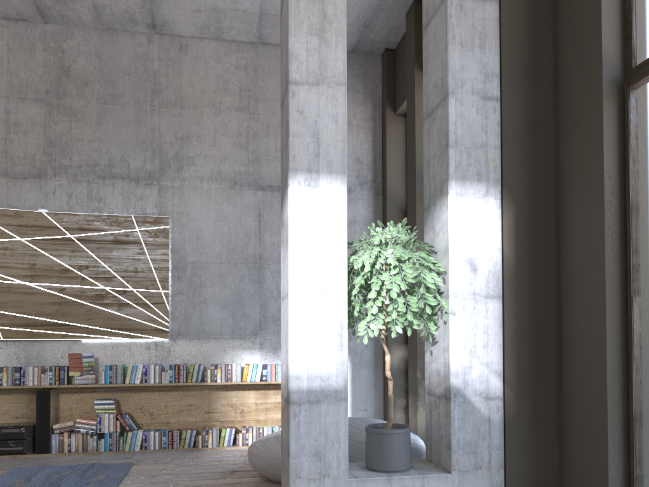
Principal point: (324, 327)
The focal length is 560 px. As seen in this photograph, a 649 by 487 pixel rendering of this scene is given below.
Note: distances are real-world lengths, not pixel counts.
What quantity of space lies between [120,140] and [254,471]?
4.33 metres

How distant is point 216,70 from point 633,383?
6.04 metres

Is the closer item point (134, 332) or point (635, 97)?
point (635, 97)

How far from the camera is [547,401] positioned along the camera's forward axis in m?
4.05

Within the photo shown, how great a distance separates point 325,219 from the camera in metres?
3.79

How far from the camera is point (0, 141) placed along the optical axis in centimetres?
656

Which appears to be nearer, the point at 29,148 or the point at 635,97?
the point at 635,97

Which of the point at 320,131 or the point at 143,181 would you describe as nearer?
the point at 320,131

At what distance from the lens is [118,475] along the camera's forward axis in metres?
5.30

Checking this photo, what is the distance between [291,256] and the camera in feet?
12.3

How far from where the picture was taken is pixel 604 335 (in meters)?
3.60

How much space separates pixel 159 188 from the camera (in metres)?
6.89

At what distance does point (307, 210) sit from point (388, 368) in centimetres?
128

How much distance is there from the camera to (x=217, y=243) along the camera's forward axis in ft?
23.0

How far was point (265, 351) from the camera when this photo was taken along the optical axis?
7.08 meters

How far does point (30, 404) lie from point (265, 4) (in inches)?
212

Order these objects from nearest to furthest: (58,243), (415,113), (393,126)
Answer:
(415,113), (58,243), (393,126)

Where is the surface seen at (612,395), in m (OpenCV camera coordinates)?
(1.86, 0.44, 3.59)

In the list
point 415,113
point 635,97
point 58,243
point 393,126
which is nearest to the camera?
point 635,97

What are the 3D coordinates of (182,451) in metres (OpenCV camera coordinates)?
(-1.68, 1.46, 6.57)

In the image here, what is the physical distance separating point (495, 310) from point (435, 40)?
208 centimetres

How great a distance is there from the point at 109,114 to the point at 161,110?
63cm

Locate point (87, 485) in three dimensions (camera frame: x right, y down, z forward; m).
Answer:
(-2.13, 1.42, 4.98)
